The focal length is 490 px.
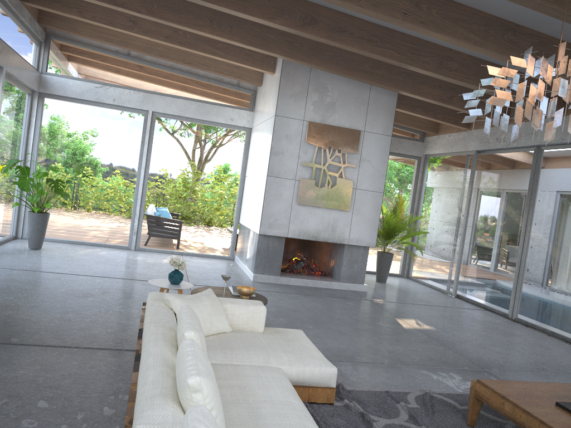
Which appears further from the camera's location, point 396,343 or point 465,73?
point 465,73

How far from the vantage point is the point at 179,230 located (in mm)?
9736

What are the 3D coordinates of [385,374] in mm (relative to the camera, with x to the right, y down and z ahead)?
(881, 1419, 4376)

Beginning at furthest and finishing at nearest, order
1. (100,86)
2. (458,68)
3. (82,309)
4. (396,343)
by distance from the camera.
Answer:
1. (100,86)
2. (458,68)
3. (396,343)
4. (82,309)

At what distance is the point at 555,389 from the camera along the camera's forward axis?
138 inches

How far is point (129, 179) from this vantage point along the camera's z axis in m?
9.44

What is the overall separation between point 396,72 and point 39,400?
6.55m

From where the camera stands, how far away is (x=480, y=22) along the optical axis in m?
5.33

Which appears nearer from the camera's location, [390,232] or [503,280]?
[503,280]

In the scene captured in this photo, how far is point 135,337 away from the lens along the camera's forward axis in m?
4.44

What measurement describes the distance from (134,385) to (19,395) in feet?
3.66

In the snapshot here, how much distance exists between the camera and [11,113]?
798 centimetres

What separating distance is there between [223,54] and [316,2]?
245 centimetres

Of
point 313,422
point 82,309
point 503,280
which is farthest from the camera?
point 503,280

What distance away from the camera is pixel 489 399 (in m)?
3.30

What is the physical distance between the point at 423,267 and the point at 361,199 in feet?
9.65

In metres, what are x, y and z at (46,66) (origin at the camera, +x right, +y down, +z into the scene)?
(-4.32, -2.66, 8.92)

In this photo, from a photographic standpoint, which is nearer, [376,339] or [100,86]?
[376,339]

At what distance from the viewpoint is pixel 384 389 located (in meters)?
3.96

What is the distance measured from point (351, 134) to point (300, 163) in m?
0.98

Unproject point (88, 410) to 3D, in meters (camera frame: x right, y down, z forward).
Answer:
(-1.19, 1.19, 2.98)

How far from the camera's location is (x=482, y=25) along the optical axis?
5339 mm

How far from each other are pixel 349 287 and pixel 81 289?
14.2 ft
